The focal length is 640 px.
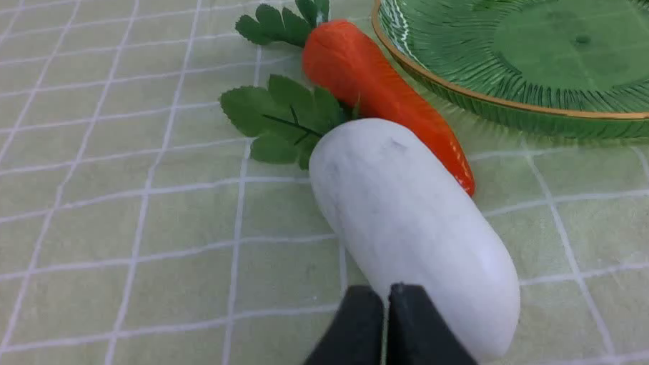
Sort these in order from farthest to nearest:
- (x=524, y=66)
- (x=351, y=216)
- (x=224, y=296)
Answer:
(x=524, y=66) > (x=224, y=296) > (x=351, y=216)

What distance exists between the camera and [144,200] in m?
0.334

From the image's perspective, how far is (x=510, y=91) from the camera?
1.169 ft

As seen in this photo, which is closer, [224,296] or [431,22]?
[224,296]

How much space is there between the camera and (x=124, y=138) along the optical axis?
377 millimetres

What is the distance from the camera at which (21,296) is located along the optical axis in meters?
0.299

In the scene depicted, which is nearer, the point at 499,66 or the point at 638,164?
the point at 638,164

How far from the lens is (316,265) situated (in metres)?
0.286

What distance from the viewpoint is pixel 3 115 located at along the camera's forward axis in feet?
1.354

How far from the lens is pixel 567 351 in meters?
0.236

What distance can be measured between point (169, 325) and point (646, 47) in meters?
0.302

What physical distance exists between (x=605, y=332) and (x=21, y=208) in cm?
28.4

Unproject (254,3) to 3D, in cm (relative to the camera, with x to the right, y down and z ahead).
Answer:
(-5.1, -13.1, 47.7)

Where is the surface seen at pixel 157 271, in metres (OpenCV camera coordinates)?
(-0.075, 0.040, 0.298)

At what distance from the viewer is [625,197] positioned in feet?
0.936

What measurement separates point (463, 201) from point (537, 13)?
222 millimetres

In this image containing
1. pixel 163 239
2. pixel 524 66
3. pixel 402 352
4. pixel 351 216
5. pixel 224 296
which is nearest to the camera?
pixel 402 352

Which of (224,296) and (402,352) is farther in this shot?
(224,296)

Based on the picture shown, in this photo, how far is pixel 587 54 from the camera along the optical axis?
1.216 ft

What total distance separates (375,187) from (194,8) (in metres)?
0.297

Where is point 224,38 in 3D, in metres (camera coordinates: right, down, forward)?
(-0.068, -0.099, 0.446)

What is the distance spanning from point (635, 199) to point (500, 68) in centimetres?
12.2

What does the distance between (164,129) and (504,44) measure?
0.209 meters
